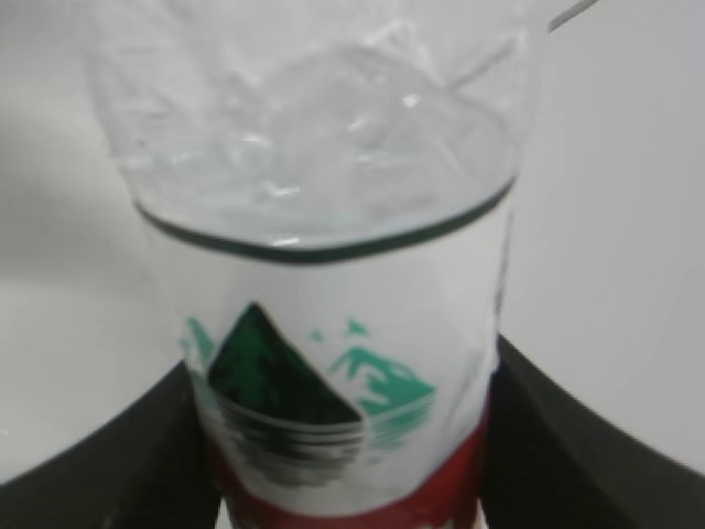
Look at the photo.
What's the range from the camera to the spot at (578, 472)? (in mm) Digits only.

67

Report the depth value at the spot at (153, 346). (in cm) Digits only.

22.5

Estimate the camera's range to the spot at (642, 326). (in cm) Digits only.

32.8

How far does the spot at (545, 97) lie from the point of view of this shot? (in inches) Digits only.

13.2

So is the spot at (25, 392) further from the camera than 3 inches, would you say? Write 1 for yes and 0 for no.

1

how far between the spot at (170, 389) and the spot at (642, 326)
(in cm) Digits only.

31.4

